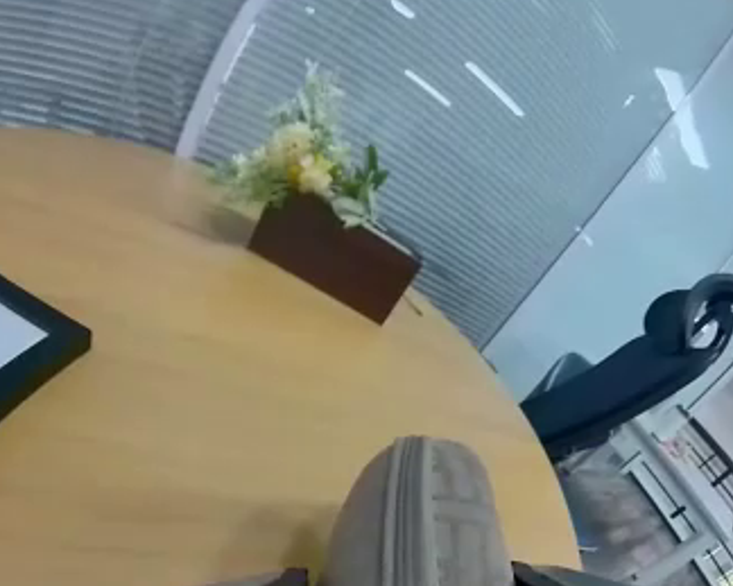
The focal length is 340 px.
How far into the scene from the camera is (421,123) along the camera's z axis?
0.81 metres

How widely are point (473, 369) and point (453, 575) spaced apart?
464 millimetres

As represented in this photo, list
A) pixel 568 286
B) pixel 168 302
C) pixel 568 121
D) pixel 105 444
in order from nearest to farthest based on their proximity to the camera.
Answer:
pixel 105 444 < pixel 168 302 < pixel 568 121 < pixel 568 286

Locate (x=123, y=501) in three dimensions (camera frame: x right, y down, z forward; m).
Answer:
(-0.111, 0.083, 0.116)

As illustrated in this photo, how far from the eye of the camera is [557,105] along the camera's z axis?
2.773 feet

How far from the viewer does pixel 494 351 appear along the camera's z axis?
120.3cm

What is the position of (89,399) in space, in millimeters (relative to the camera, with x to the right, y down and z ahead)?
(-149, 46, 151)

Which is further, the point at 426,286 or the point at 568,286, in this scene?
the point at 568,286

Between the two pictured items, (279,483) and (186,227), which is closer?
(279,483)

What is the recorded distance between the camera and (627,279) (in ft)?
3.95

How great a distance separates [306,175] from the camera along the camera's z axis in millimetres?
386

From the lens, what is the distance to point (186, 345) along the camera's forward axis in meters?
0.23

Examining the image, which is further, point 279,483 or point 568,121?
point 568,121

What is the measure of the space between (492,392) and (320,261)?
303 millimetres

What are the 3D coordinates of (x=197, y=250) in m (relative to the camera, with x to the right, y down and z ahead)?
(-0.179, -0.052, 0.363)

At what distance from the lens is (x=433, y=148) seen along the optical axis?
2.779ft

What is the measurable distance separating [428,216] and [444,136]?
0.20 meters

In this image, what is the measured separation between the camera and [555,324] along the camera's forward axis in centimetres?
121.6

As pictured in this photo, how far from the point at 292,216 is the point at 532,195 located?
80.8 cm

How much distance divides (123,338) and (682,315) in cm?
64.6

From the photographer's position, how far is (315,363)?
292 millimetres

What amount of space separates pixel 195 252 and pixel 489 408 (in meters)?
0.40

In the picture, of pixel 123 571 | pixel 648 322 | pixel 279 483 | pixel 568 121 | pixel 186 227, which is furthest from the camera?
pixel 568 121
